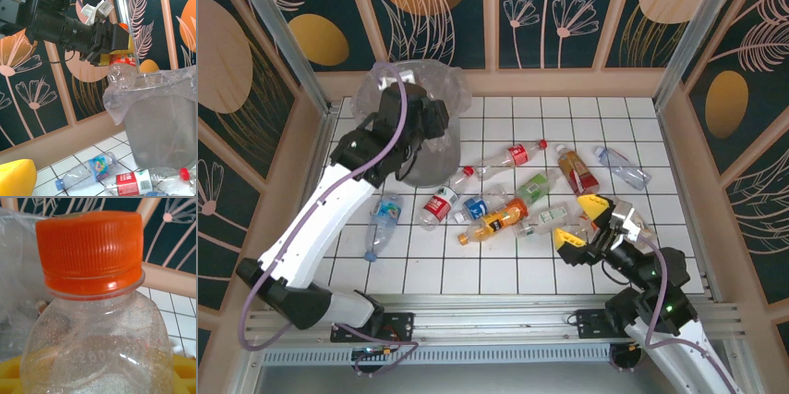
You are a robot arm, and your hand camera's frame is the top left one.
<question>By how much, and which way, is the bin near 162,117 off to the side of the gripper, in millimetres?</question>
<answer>Right: 109mm.</answer>
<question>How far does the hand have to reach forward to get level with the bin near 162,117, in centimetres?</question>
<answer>35.0cm.</answer>
